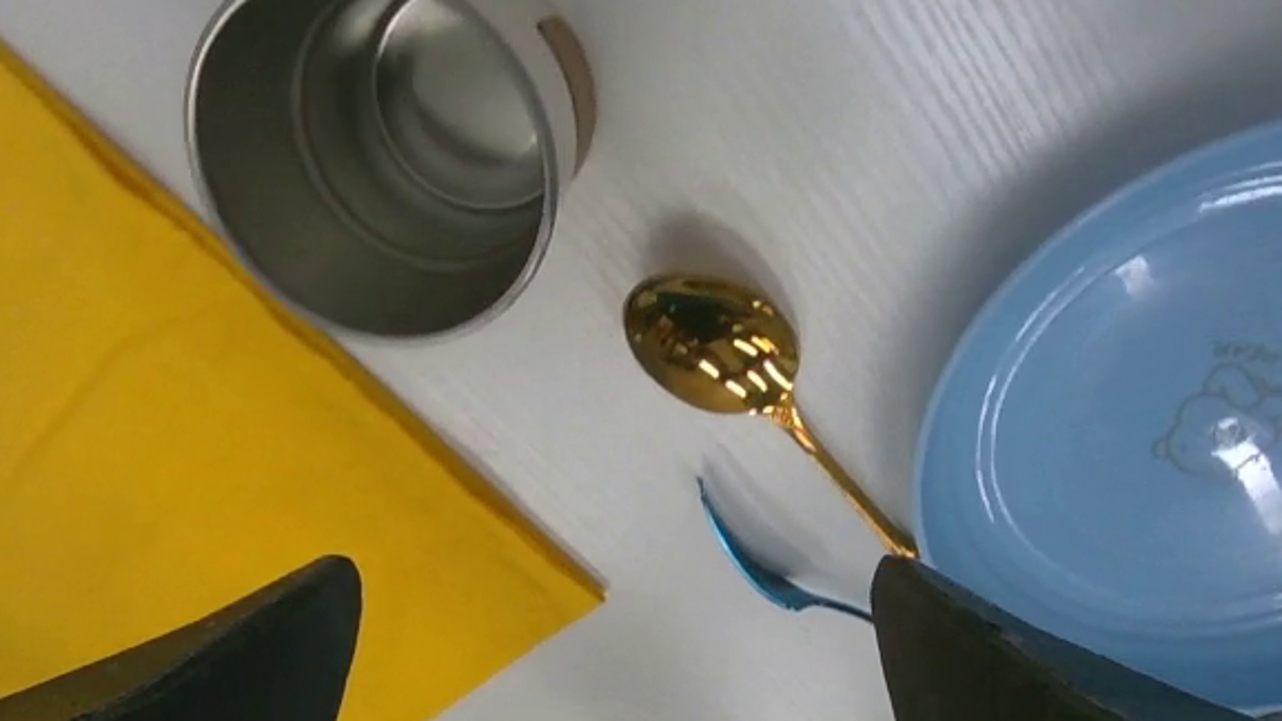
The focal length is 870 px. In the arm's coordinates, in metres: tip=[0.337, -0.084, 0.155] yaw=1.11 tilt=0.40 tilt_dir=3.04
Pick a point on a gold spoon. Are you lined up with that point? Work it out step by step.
Gold spoon: at (713, 340)
Where the gripper would land: (674, 332)
Error right in the image: about 0.012 m
Error up in the image: about -0.003 m
Image right, in the arm's axes = (cos(yaw), sin(yaw)) = (cos(1.11), sin(1.11)) = (0.445, 0.896)
Image up, in the arm's axes = (-sin(yaw), cos(yaw)) = (-0.896, 0.445)
Move = error right * image right + error up * image up = 0.012 * (0.445, 0.896) + (-0.003) * (-0.896, 0.445) = (0.008, 0.009) m
Target = tip + move = (0.337, -0.084) + (0.008, 0.009) = (0.345, -0.075) m
Distance to move = sqrt(0.008^2 + 0.009^2) = 0.012 m
Lined up (within 0.02 m)? 0.012 < 0.02, so yes
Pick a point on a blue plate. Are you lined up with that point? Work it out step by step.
Blue plate: at (1167, 444)
Where the gripper would land: (674, 332)
Error right in the image: about 0.156 m
Error up in the image: about -0.038 m
Image right, in the arm's axes = (cos(yaw), sin(yaw)) = (cos(1.11), sin(1.11)) = (0.445, 0.896)
Image up, in the arm's axes = (-sin(yaw), cos(yaw)) = (-0.896, 0.445)
Move = error right * image right + error up * image up = 0.156 * (0.445, 0.896) + (-0.038) * (-0.896, 0.445) = (0.103, 0.123) m
Target = tip + move = (0.337, -0.084) + (0.103, 0.123) = (0.440, 0.039) m
Distance to move = sqrt(0.103^2 + 0.123^2) = 0.160 m
Lined up (within 0.02 m)? 0.160 >= 0.02, so no
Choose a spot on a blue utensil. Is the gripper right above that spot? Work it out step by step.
Blue utensil: at (757, 566)
Where the gripper would land: (674, 332)
Error right in the image: about 0.032 m
Error up in the image: about -0.100 m
Image right, in the arm's axes = (cos(yaw), sin(yaw)) = (cos(1.11), sin(1.11)) = (0.445, 0.896)
Image up, in the arm's axes = (-sin(yaw), cos(yaw)) = (-0.896, 0.445)
Move = error right * image right + error up * image up = 0.032 * (0.445, 0.896) + (-0.100) * (-0.896, 0.445) = (0.104, -0.016) m
Target = tip + move = (0.337, -0.084) + (0.104, -0.016) = (0.441, -0.100) m
Distance to move = sqrt(0.104^2 + (-0.016)^2) = 0.105 m
Lined up (within 0.02 m)? 0.105 >= 0.02, so no
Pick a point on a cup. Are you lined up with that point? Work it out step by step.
Cup: at (380, 145)
Where the gripper would land: (674, 332)
Error right in the image: about -0.087 m
Error up in the image: about 0.046 m
Image right, in the arm's axes = (cos(yaw), sin(yaw)) = (cos(1.11), sin(1.11)) = (0.445, 0.896)
Image up, in the arm's axes = (-sin(yaw), cos(yaw)) = (-0.896, 0.445)
Move = error right * image right + error up * image up = -0.087 * (0.445, 0.896) + 0.046 * (-0.896, 0.445) = (-0.080, -0.057) m
Target = tip + move = (0.337, -0.084) + (-0.080, -0.057) = (0.257, -0.141) m
Distance to move = sqrt((-0.080)^2 + (-0.057)^2) = 0.098 m
Lined up (within 0.02 m)? 0.098 >= 0.02, so no
